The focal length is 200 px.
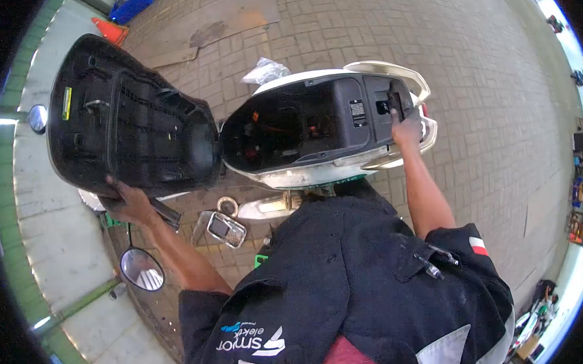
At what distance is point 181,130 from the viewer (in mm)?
547

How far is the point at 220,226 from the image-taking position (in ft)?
4.863

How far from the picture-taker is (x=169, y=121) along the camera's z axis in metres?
0.468

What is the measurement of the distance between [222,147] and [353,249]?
0.745m

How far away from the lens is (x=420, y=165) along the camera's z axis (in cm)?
40.5

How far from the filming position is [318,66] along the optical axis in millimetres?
1290

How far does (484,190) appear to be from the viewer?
124.2 cm

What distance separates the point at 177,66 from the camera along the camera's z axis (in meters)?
1.444

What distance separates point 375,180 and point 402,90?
0.928 meters

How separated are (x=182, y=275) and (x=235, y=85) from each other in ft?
4.704

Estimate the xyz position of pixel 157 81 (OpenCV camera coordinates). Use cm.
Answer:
(-36.2, -26.3, 39.9)

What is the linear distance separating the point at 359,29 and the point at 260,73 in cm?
91.4

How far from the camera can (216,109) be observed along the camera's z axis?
4.663ft

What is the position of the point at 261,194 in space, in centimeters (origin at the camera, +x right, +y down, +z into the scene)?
(-20.8, 8.8, 139.0)

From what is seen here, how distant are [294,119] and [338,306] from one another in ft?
2.293

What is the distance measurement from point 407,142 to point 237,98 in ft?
4.335

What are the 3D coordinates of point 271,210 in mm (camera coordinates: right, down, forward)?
(-137, 194, 1354)

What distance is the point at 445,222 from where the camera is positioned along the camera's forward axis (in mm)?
299
